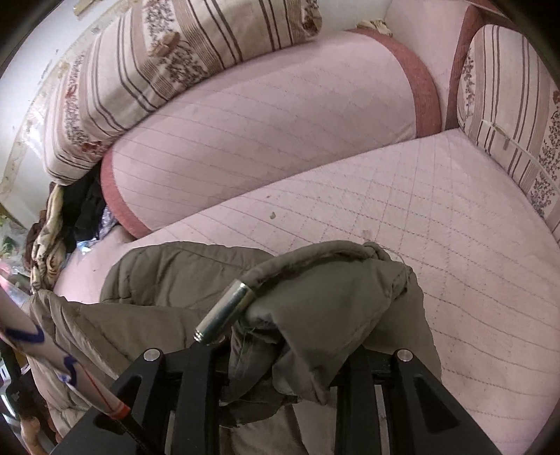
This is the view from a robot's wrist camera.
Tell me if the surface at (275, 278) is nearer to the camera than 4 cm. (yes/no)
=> No
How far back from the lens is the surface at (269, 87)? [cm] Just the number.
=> 28.8
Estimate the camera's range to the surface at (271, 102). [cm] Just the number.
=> 29.7
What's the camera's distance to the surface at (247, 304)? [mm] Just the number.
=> 75
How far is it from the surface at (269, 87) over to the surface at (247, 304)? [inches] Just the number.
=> 13.7
